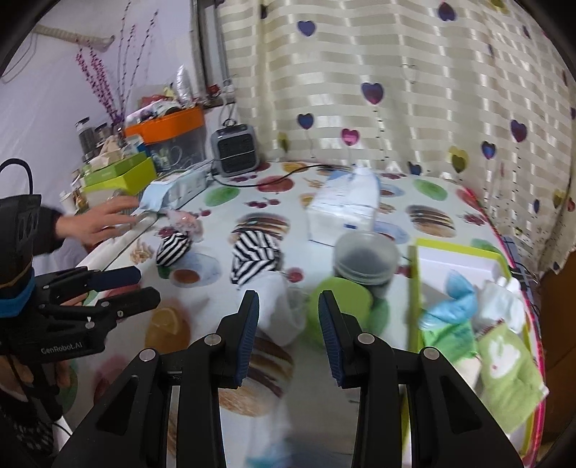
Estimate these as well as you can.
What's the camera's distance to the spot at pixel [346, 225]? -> 27 centimetres
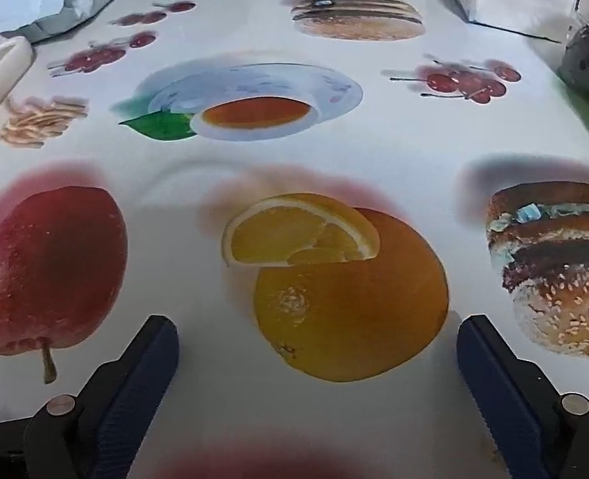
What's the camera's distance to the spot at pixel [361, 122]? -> 18 centimetres
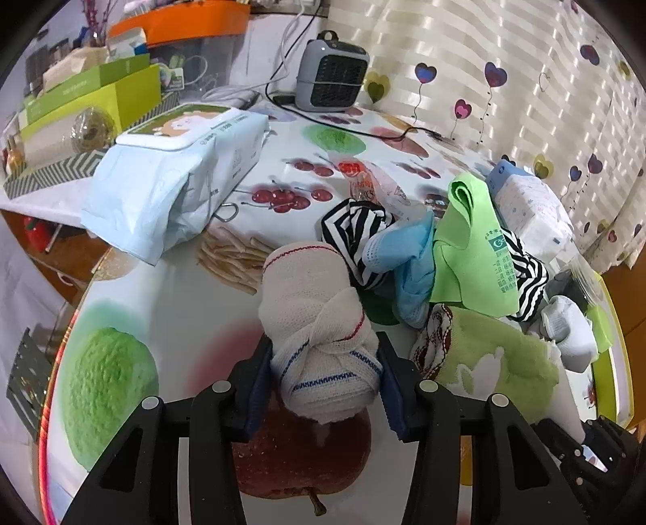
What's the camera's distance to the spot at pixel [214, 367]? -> 11 centimetres
